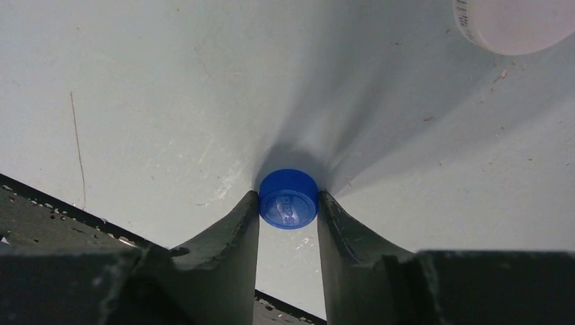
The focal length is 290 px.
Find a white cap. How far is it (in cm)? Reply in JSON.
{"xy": [514, 27], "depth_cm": 9.1}
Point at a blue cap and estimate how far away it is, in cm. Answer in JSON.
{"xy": [288, 187], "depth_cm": 13.3}
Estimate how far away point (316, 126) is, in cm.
12.6
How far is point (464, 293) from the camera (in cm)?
3.2
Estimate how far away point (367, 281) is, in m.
0.051
